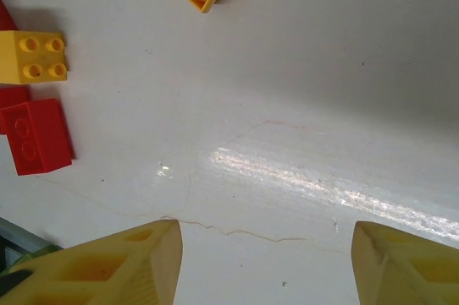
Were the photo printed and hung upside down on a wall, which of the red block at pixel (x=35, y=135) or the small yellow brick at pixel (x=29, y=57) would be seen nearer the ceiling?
the red block
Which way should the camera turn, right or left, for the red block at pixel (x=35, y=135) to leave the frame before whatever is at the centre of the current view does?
right
